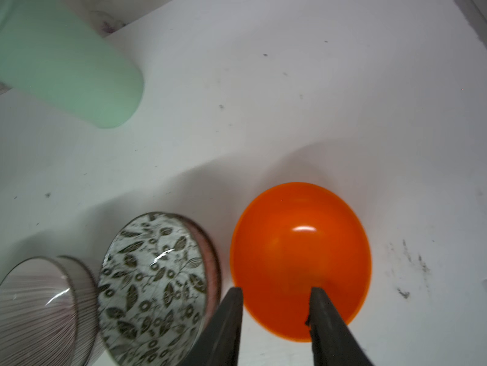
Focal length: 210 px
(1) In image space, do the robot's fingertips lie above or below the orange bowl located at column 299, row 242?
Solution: Below
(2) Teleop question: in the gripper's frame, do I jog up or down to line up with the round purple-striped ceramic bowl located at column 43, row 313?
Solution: Down
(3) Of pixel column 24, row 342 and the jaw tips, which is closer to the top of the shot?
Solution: The jaw tips
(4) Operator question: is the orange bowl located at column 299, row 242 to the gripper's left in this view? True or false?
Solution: False
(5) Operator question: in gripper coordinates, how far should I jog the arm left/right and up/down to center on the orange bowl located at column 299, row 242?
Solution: 25 millimeters to the right, then 48 millimeters down
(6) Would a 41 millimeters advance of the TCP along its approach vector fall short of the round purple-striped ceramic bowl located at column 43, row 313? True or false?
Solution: True
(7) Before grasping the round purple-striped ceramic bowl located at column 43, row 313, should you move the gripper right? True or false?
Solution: False
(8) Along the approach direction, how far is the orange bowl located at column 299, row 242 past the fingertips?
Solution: 90 millimeters
